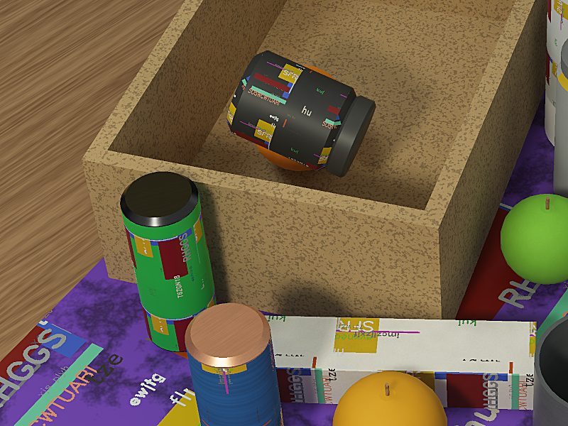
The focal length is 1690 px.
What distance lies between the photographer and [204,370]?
1.028m

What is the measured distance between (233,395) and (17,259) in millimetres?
315

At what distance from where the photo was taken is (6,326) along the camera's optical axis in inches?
48.84

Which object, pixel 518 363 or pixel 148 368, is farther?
pixel 148 368

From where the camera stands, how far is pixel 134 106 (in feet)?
4.002

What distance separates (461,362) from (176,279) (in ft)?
0.659

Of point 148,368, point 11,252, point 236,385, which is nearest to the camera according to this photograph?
point 236,385

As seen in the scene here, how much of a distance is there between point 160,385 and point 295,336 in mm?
104

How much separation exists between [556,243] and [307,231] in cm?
17.7

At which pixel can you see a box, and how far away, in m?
[409, 348], 1.141 m

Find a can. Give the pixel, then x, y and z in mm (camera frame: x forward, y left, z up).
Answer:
(168, 254), at (1132, 77, -28)

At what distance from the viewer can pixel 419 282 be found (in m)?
1.146

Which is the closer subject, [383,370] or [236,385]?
[236,385]

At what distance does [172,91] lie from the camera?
1281 millimetres

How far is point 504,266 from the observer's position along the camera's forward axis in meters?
1.238

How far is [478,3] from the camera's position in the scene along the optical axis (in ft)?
4.711

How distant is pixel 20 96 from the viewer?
1.432 m

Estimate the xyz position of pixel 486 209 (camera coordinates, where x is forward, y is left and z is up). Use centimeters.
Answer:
(124.2, -14.9, 0.2)

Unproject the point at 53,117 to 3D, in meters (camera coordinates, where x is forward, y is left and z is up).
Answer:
(1.408, 0.192, 0.080)
